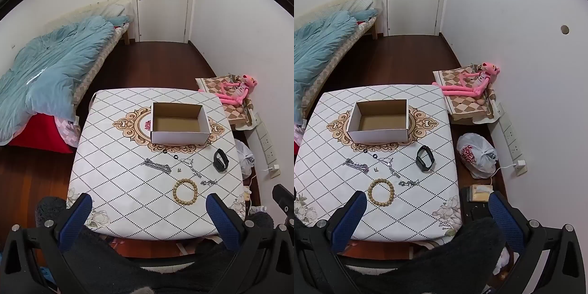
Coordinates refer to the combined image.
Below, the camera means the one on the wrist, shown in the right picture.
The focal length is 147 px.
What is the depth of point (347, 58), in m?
1.431
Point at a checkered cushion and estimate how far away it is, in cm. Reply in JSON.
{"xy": [466, 103], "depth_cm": 85.7}
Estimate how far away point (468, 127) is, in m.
1.003
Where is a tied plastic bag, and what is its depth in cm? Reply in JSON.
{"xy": [477, 154], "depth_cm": 74.3}
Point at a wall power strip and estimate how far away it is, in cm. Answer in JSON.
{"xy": [511, 135], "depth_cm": 70.3}
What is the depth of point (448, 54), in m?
1.586
